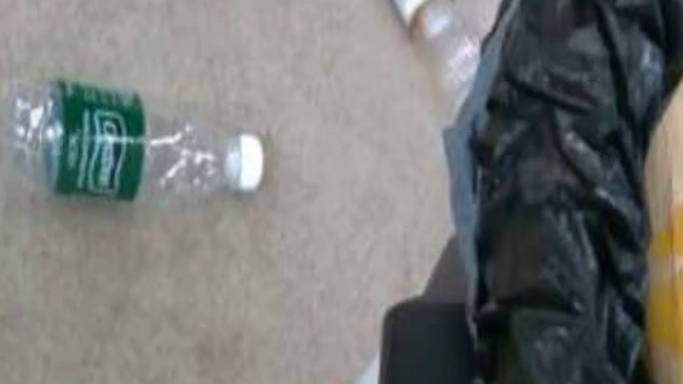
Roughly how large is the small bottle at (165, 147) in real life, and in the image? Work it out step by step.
Actual span: about 17.3 cm
Edges: (11, 132), (263, 158)
Apparent span = sqrt((263 - 11)^2 + (158 - 132)^2) = 253 px
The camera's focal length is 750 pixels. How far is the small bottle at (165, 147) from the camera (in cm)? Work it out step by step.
Distance from the camera = focal length * actual span / apparent span = 750 * 17.3 / 253 = 51.3 cm
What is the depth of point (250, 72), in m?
0.660
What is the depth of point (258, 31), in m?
0.684
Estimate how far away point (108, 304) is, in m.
0.520
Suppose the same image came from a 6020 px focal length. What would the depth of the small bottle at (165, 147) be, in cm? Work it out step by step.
Distance from the camera = focal length * actual span / apparent span = 6020 * 17.3 / 253 = 411.6 cm
